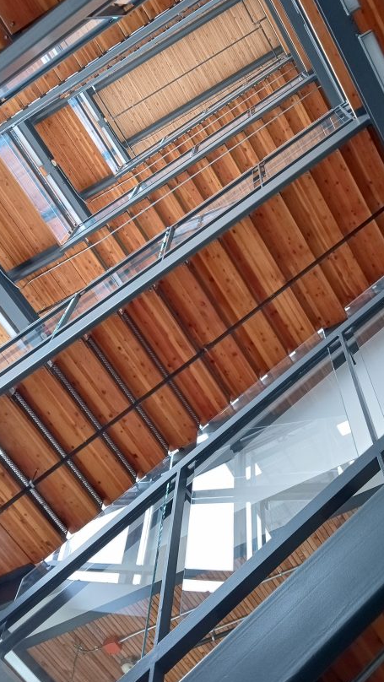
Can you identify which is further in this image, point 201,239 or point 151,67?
point 151,67

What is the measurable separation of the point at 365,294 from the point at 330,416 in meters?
2.65

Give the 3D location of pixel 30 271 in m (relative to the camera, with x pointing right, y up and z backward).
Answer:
(-2.68, 1.16, -12.44)

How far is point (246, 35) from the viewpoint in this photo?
13868 millimetres

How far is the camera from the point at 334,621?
9.66ft

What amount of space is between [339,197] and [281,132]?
4.35 m

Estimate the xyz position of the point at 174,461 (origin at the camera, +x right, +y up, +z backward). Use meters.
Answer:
(-0.15, -0.99, -6.19)

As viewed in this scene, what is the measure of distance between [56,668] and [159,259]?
16.2 feet

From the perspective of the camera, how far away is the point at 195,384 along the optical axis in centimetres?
873

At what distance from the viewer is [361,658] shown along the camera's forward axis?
300cm

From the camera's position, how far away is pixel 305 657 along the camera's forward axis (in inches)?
113

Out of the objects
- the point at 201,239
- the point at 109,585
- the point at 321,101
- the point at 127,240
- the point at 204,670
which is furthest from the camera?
the point at 127,240

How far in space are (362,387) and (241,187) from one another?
4576 millimetres

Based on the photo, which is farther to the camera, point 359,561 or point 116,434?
point 116,434

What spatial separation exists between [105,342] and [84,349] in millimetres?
260

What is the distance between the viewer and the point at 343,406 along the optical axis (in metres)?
4.57

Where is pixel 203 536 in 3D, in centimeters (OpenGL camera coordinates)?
(7, -111, -429)

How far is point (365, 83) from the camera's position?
8.47 metres

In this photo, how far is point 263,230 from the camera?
8.42 metres

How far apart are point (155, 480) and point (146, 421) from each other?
265cm

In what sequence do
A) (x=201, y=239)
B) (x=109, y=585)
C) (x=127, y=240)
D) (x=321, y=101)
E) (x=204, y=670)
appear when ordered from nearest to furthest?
(x=204, y=670)
(x=109, y=585)
(x=201, y=239)
(x=321, y=101)
(x=127, y=240)

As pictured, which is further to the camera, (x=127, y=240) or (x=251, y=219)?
(x=127, y=240)

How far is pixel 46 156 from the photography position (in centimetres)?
1279
